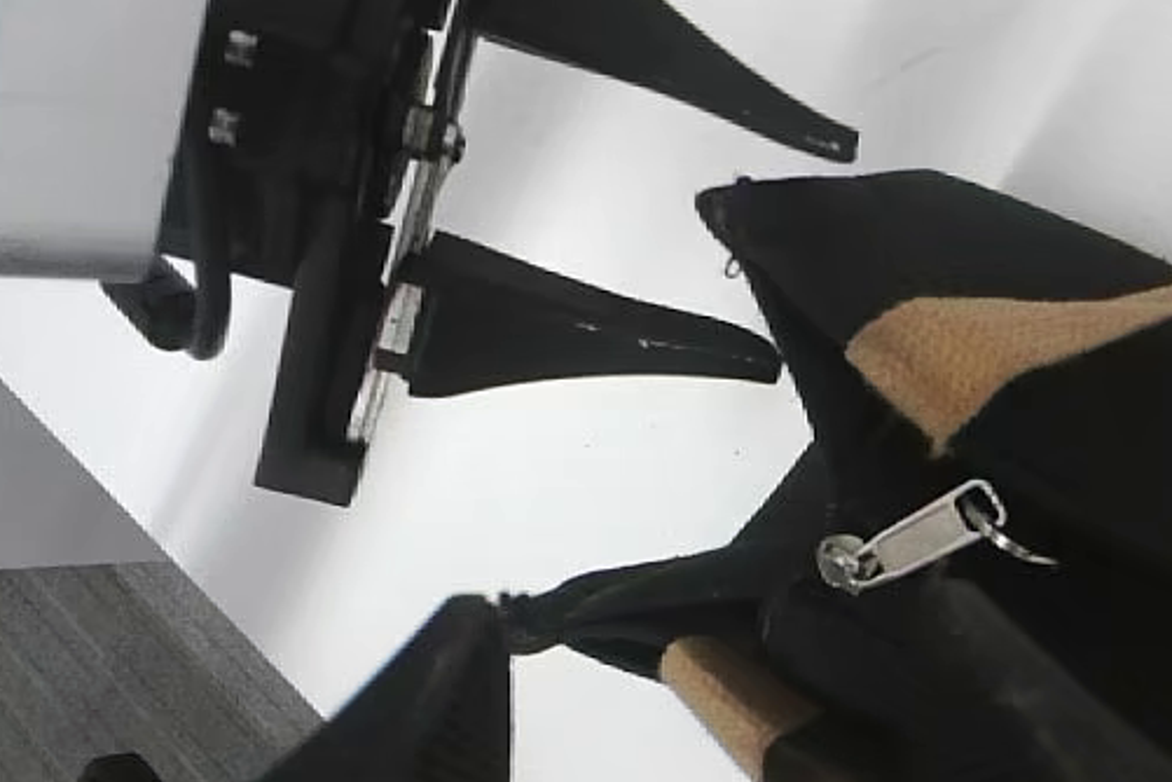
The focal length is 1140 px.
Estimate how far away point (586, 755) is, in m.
0.443
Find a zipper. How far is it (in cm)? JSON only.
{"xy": [964, 518], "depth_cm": 18.7}
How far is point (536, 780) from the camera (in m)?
0.455
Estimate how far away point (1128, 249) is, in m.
0.336
